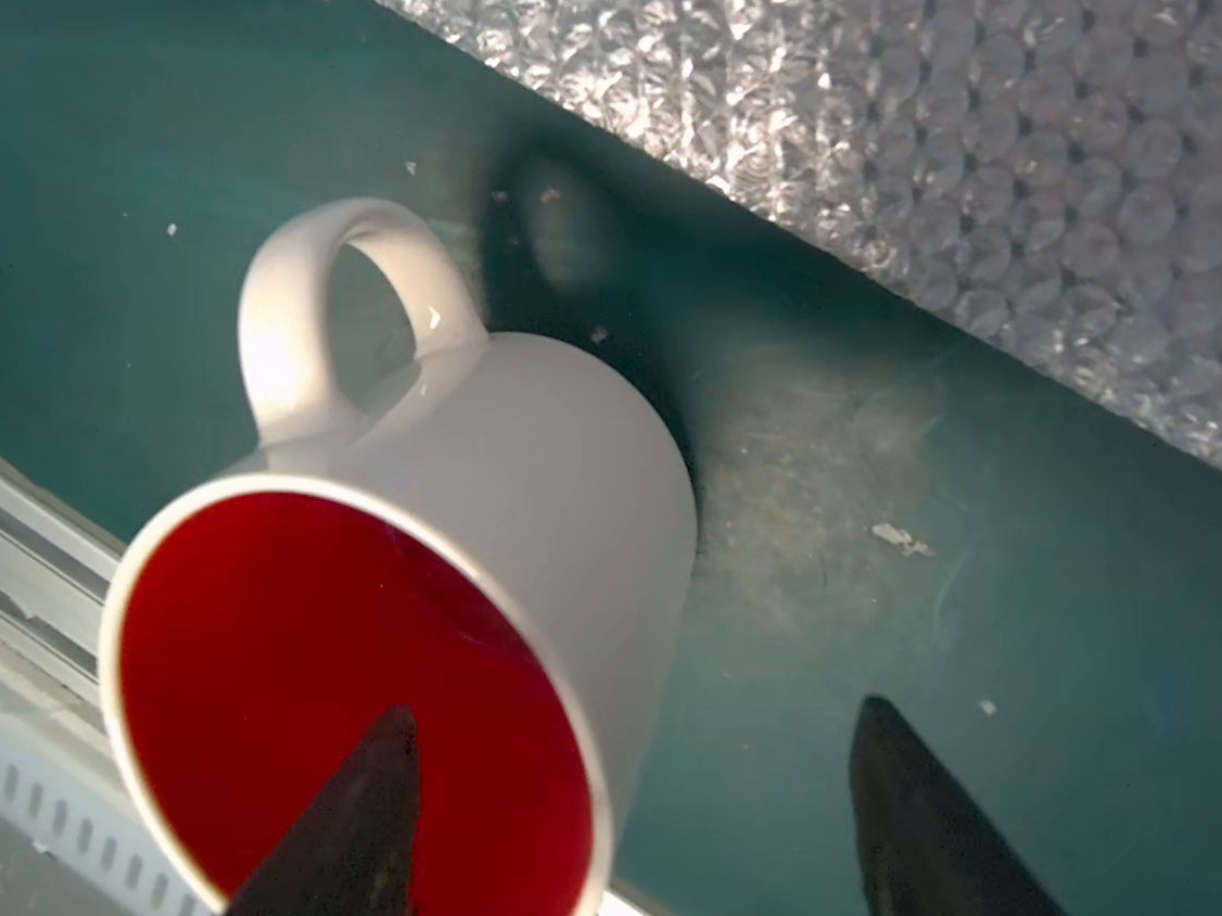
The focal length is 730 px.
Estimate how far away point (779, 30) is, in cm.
14.0
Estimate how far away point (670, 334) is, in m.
0.166
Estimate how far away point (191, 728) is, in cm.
12.6
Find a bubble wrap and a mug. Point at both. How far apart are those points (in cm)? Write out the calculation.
Bubble wrap: at (1042, 67), depth: about 13.2 cm
Mug: at (478, 463), depth: about 11.3 cm
Gap in the image plane: about 11.7 cm
Depth gap = 13.2 - 11.3 = 1.9 cm
Total distance = sqrt(gap in the image plane^2 + depth gap^2) = sqrt(11.7^2 + 1.9^2) = 11.9 cm
